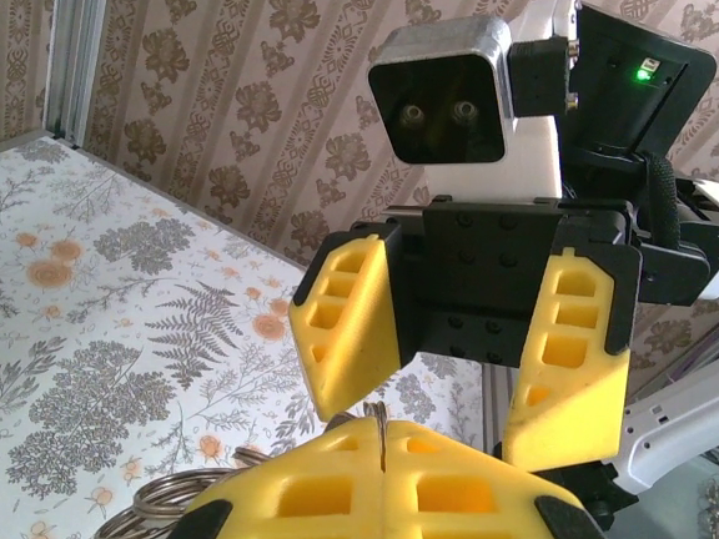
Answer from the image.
**Question:** Report the point-to-point distance between the spot at (204, 3) and the spot at (407, 184). Report lengths in centimetres. No need to be exact.
**Answer:** 35 cm

**Question:** The spot at (204, 3) closer than 29 cm to the lens? Yes or no?
**Answer:** no

**Question:** Could you estimate how far the spot at (137, 396) is from the camera in centimetres? No need to be exact.
**Answer:** 46 cm

